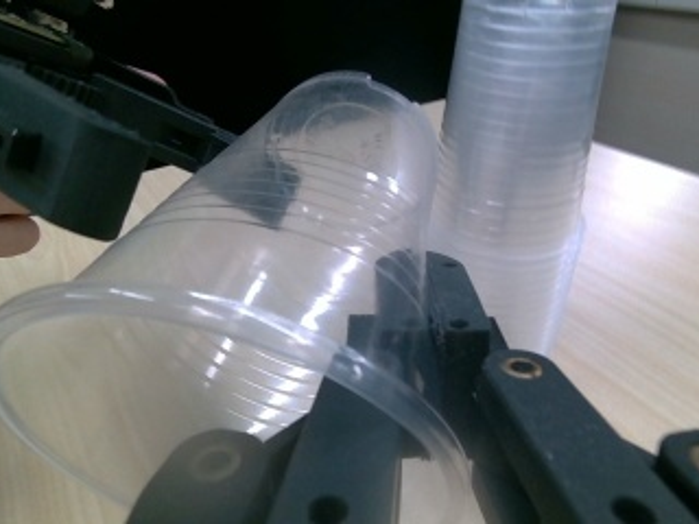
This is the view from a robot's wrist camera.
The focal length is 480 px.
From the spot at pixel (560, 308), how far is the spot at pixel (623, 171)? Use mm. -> 317 millimeters
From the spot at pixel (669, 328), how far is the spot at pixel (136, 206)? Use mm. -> 412 millimeters
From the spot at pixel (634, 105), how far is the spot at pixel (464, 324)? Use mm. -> 1582 millimeters
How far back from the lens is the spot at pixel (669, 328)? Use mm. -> 270 millimeters
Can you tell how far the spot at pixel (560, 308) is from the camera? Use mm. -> 209 millimeters
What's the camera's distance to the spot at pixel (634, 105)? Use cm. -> 134.7 centimeters
